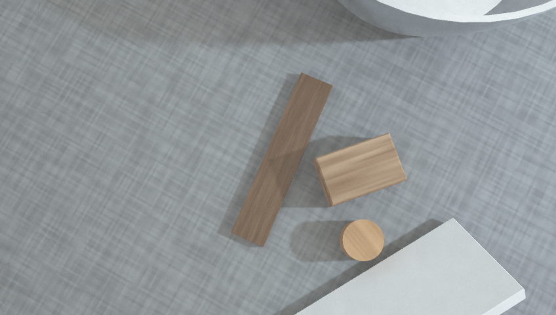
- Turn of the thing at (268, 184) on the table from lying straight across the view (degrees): 67
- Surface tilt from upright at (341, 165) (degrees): 90
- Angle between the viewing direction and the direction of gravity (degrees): 8
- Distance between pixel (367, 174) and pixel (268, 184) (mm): 75
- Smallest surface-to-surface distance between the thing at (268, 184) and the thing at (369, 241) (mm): 49
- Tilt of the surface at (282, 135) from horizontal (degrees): 0
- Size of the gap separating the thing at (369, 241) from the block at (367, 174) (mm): 15
